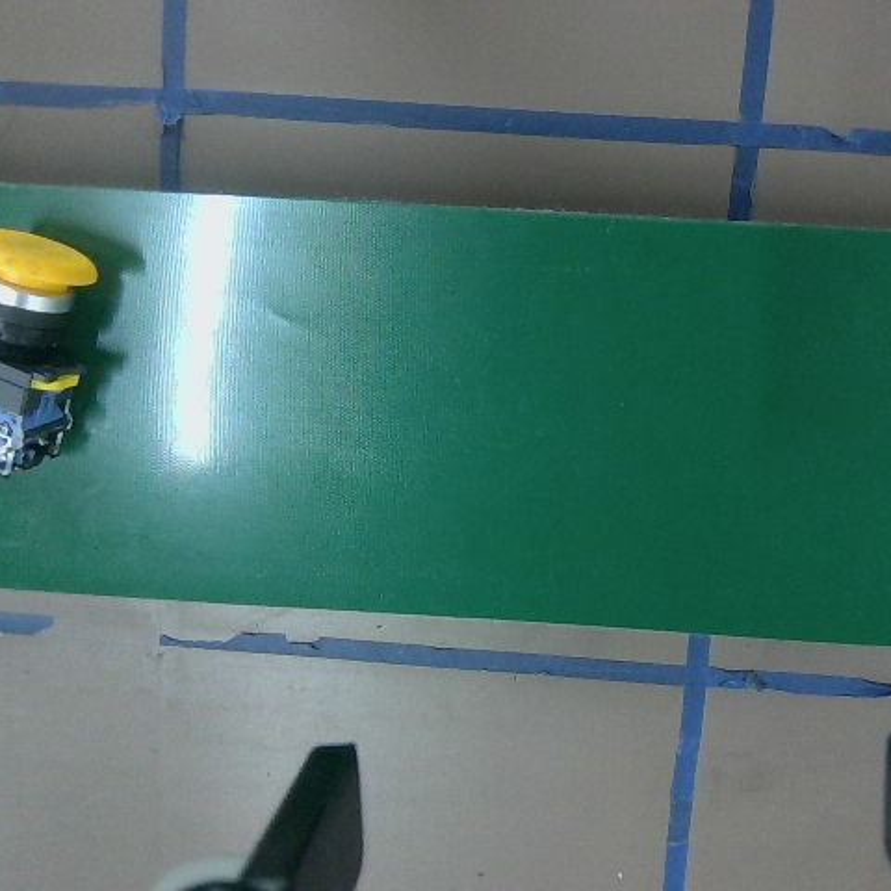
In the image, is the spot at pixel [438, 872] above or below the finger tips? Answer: below
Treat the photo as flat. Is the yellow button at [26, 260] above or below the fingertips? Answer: above
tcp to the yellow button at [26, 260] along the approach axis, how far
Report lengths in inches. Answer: 5.5
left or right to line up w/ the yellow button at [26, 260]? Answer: left
